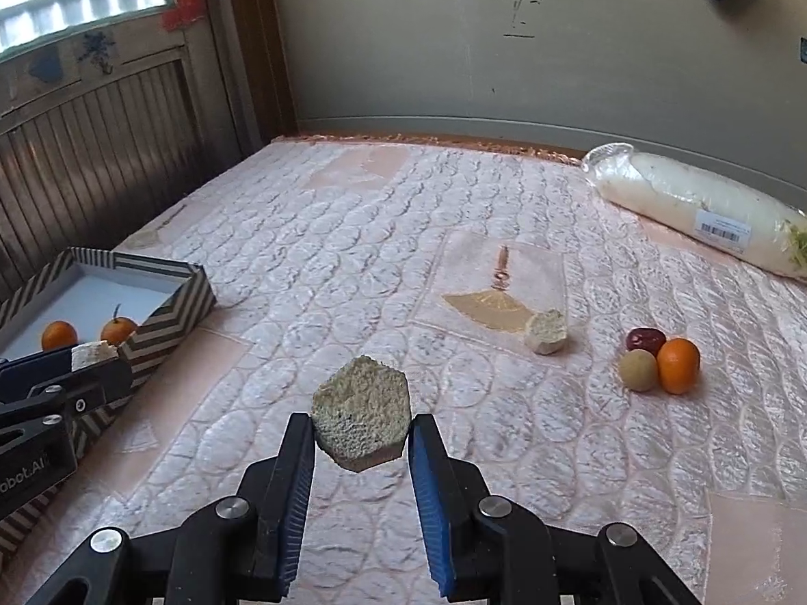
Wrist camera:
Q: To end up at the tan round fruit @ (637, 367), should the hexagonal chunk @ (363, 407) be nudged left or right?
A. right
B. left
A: A
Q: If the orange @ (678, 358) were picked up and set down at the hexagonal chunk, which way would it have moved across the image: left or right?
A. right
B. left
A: B
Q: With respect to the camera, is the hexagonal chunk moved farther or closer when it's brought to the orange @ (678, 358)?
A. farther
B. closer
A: A
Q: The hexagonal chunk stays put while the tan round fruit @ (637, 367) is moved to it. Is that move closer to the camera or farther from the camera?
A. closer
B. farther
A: A
